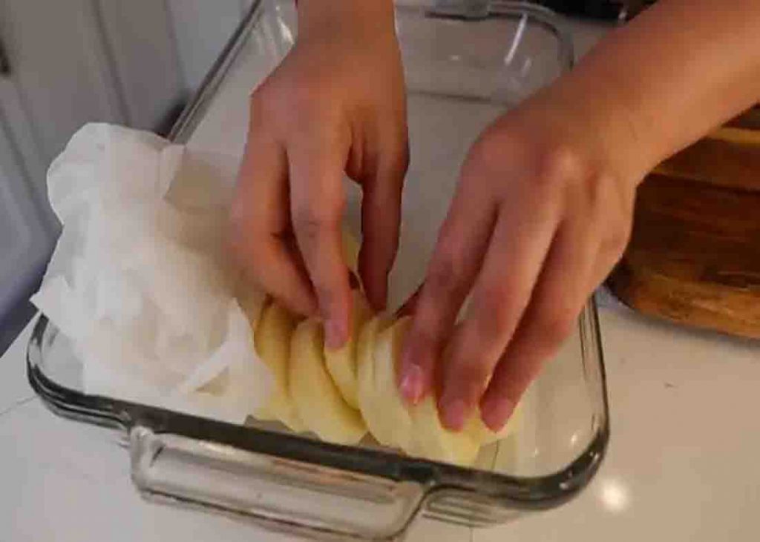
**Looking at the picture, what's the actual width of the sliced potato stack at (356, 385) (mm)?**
58 mm

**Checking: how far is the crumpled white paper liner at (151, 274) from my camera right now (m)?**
0.659 m

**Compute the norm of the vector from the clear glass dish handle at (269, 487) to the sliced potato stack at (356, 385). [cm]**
6.2 cm

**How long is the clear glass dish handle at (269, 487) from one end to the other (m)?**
0.119 m

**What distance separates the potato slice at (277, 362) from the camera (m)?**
0.664 m

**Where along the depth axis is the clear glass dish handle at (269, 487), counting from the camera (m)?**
0.671 m

